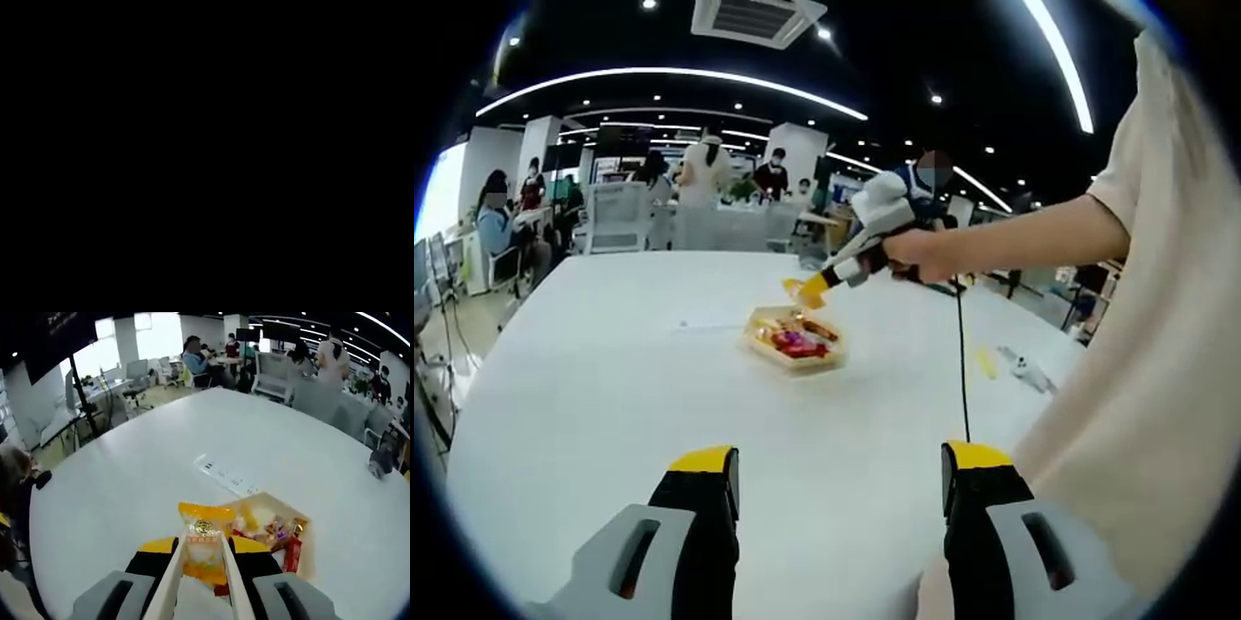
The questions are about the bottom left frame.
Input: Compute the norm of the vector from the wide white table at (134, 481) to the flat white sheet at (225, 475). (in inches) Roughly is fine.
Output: ~9 inches
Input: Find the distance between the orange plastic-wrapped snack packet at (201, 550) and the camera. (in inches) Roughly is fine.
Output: ~4 inches
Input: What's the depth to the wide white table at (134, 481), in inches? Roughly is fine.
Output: ~15 inches
